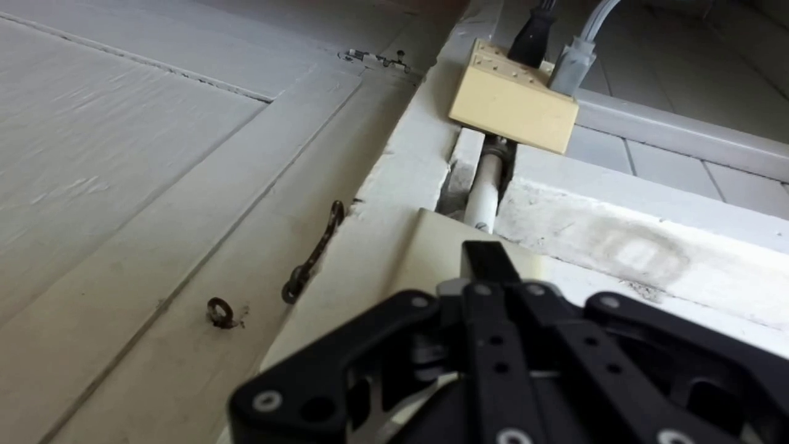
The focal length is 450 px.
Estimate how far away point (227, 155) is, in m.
0.342
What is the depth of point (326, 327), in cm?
17.6
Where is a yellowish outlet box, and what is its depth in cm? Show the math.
Pixel: (508, 105)
Opposite edges: (462, 78), (575, 118)
Apparent size = sqrt((575 - 462)^2 + (118 - 78)^2) = 120 px
True size: about 8.5 cm
Distance from the camera = focal length * true size / apparent size = 450 * 8.5 / 120 = 31.9 cm
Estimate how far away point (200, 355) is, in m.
0.221
